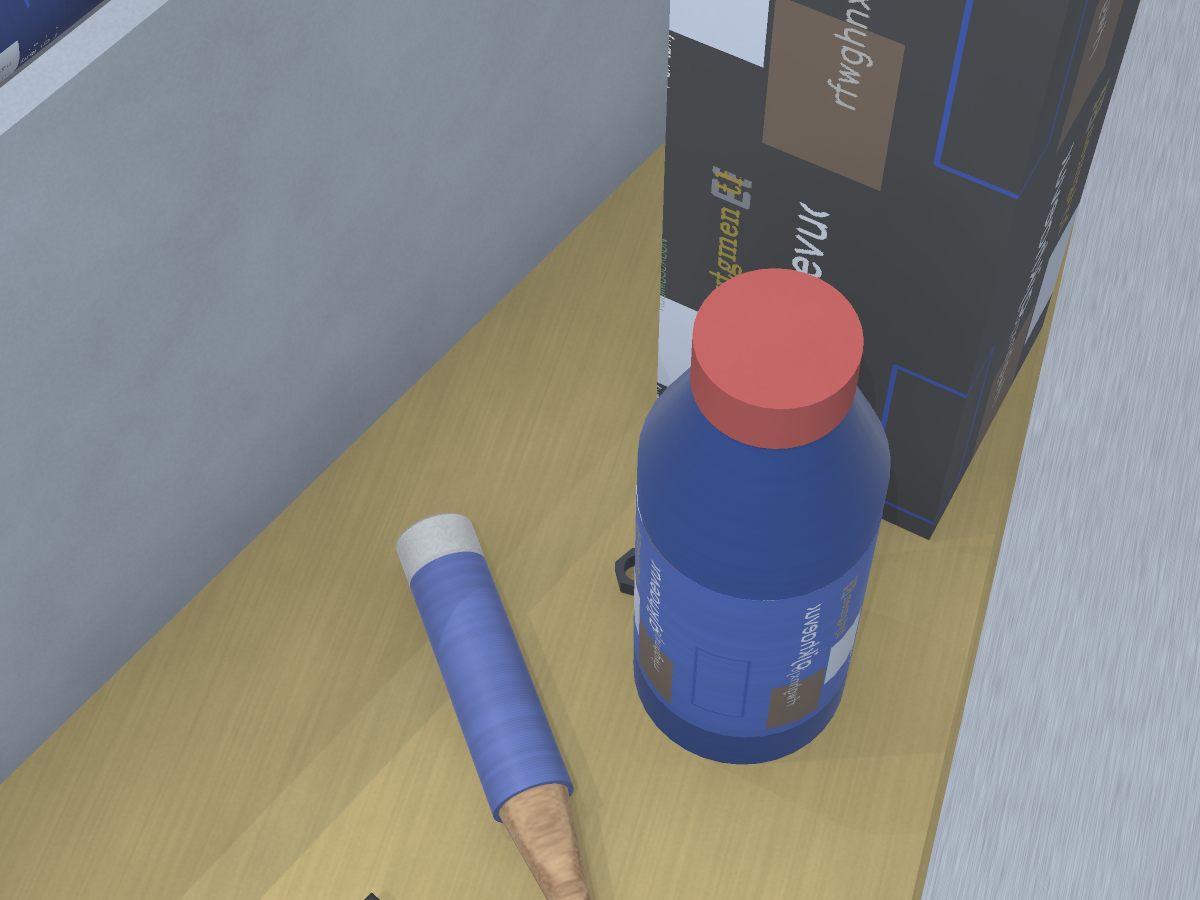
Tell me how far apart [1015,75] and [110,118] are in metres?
0.157

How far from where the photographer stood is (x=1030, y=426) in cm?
139.4

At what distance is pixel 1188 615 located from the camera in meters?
1.321

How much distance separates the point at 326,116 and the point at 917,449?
15.0cm

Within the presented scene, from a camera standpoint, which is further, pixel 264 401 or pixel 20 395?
pixel 264 401

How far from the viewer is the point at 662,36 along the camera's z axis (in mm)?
531

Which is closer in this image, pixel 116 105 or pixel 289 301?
pixel 116 105

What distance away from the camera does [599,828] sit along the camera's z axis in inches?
18.40

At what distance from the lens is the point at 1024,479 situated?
4.504 ft

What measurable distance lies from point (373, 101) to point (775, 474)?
0.121m

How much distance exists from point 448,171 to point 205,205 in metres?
0.083

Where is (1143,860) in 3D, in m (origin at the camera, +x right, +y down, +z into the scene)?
(0.314, 0.237, 1.238)

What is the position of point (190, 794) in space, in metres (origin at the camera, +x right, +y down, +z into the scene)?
(-0.090, 0.076, 0.472)

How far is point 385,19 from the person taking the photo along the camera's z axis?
0.425 meters

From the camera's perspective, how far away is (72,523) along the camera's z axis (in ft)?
1.431

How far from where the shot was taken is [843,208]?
42.2cm
